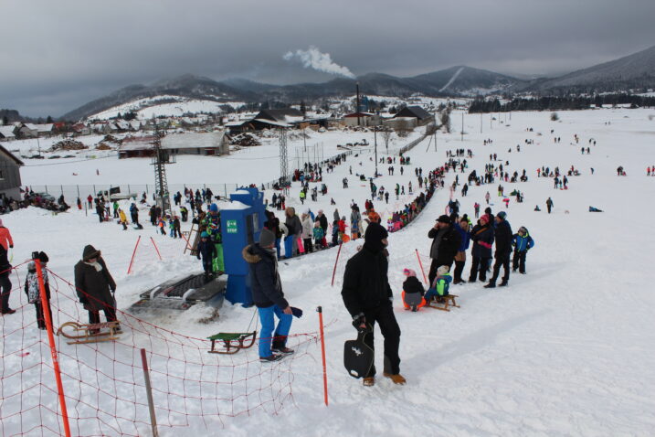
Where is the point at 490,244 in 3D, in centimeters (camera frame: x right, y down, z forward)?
(317, 51, 844)

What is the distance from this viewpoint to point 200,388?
446 cm

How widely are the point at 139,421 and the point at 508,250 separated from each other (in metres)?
6.99

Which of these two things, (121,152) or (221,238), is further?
(121,152)

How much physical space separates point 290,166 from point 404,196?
73.0 ft

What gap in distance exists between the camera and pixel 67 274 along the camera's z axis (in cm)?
988

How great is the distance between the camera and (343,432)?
3.57 metres

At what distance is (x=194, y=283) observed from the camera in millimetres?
7621

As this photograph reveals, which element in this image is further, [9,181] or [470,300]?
[9,181]

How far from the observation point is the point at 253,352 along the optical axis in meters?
5.38

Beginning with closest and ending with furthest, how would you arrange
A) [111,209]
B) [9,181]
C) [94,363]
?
[94,363], [111,209], [9,181]

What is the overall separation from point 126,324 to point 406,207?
1624 centimetres

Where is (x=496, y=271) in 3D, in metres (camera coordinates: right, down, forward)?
(3.31, 1.05, 8.48)

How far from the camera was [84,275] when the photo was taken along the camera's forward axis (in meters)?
5.66

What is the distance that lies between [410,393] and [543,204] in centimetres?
2528

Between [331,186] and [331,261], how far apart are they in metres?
25.3

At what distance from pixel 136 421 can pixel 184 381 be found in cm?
81

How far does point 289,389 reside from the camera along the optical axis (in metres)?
4.35

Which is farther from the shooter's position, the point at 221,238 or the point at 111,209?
the point at 111,209

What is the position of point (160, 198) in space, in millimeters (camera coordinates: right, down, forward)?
(-11003, -1293, 28500)

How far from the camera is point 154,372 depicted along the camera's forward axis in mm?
4738

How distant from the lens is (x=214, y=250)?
27.5 ft

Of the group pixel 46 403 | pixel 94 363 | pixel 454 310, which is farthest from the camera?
pixel 454 310
